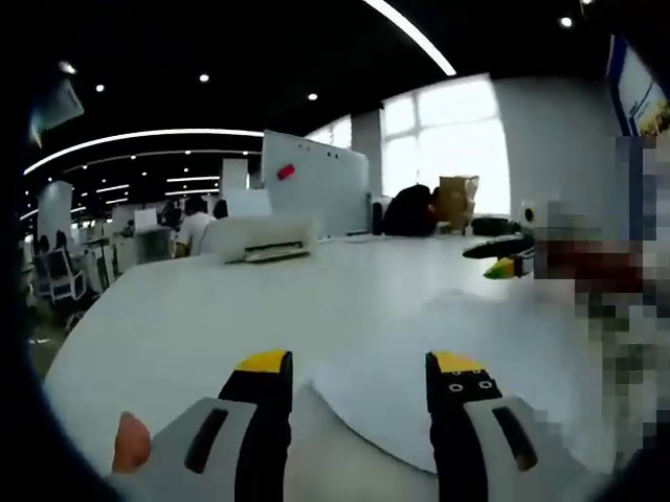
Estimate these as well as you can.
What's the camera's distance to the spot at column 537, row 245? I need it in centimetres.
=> approximately 26.2 centimetres
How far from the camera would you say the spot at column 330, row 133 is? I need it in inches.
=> approximately 150.3 inches
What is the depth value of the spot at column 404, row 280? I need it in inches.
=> approximately 17.9 inches
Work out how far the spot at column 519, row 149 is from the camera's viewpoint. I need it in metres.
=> approximately 1.654 metres
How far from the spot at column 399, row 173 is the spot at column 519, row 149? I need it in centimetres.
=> approximately 165.9 centimetres
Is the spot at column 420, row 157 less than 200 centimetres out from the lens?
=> no
